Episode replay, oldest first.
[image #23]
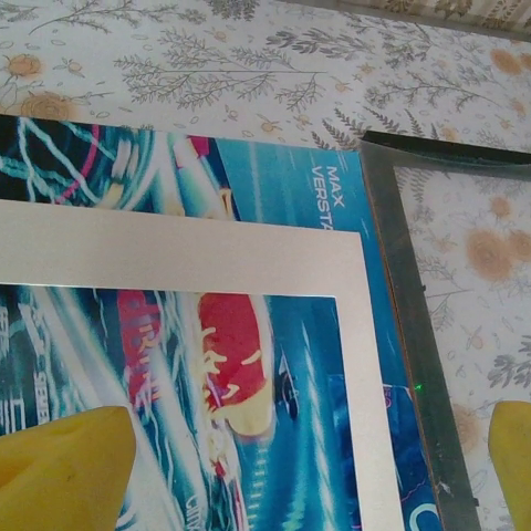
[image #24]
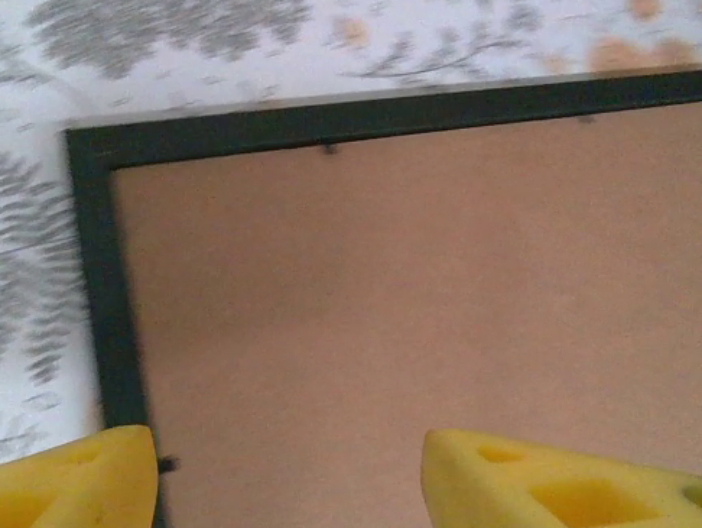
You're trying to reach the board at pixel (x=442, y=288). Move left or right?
right
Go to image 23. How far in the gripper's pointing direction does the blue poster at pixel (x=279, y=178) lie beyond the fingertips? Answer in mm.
233 mm
